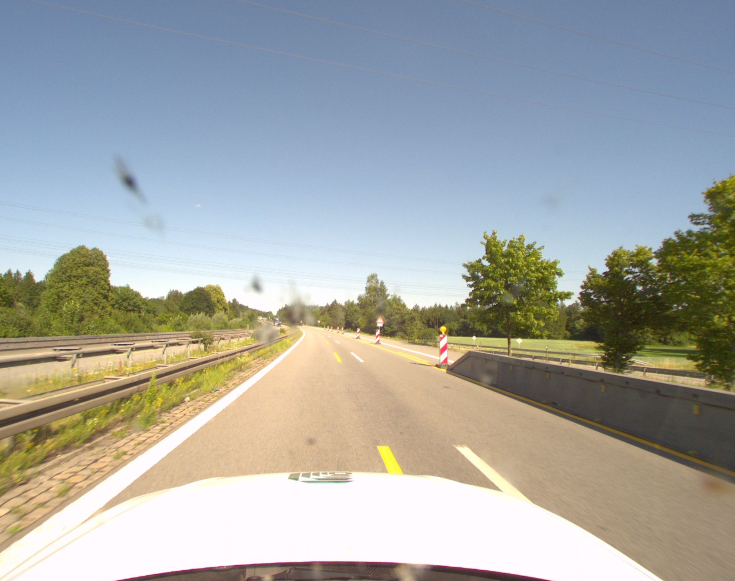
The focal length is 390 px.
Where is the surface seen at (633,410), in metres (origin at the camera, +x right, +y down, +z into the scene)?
(3.61, 1.66, 5.81)

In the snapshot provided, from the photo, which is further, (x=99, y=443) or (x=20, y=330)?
(x=20, y=330)

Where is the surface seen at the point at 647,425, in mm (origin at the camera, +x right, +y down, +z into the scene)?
(3630, 1776, 5552)

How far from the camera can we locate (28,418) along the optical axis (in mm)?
3515

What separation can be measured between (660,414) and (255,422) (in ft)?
17.9

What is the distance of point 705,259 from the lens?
43.3 ft

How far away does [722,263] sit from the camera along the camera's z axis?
48.5 ft

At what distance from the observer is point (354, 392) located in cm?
855

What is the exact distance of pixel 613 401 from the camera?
20.3 ft

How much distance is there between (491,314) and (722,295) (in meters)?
13.2

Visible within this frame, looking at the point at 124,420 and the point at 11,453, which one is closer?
the point at 11,453

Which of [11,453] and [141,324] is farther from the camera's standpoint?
[141,324]

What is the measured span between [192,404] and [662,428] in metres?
7.24

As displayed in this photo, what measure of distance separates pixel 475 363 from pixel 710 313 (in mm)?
7552

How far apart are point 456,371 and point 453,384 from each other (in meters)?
2.78

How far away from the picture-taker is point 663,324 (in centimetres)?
1710

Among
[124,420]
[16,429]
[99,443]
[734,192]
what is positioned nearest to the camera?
[16,429]

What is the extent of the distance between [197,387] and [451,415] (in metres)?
5.66

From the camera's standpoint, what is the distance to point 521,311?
26431mm

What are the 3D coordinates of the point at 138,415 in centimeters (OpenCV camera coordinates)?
(-362, 194, 559)

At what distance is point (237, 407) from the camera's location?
6.81m

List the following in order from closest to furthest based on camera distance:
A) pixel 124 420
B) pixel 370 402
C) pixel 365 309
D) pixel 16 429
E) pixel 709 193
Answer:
pixel 16 429 < pixel 124 420 < pixel 370 402 < pixel 709 193 < pixel 365 309

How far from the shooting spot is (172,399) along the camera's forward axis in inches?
261
